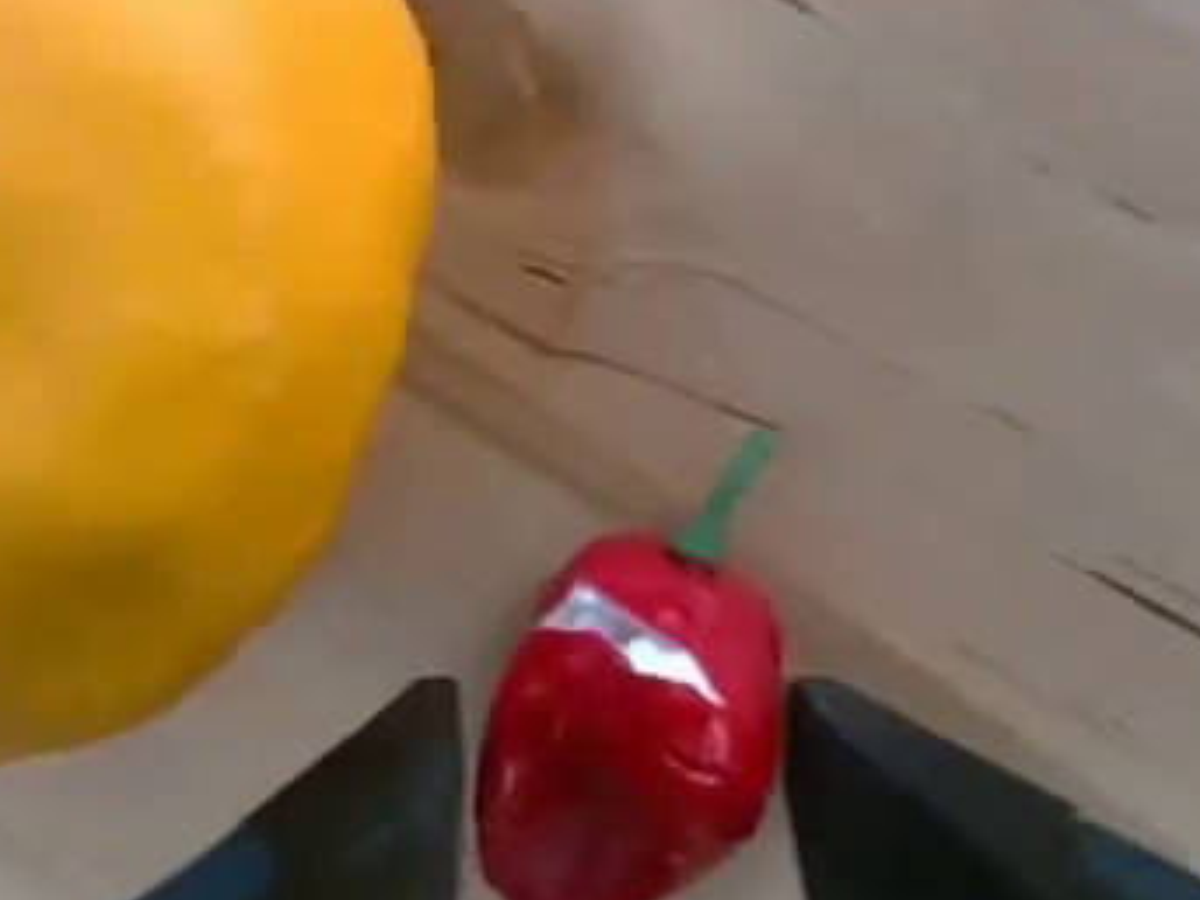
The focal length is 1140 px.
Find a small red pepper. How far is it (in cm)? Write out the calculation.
Pixel: (631, 772)
Opposite edges: (495, 693), (785, 693)
Size in the image = 785 - 495 = 290 px
Real size: about 2.5 cm
Depth = focal length * real size / size in the image = 1140 * 2.5 / 290 = 9.8 cm
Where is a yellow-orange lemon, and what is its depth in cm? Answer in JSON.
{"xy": [15, 299], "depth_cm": 6.7}
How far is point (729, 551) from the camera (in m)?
0.109
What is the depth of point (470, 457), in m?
0.114
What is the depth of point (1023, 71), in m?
0.092
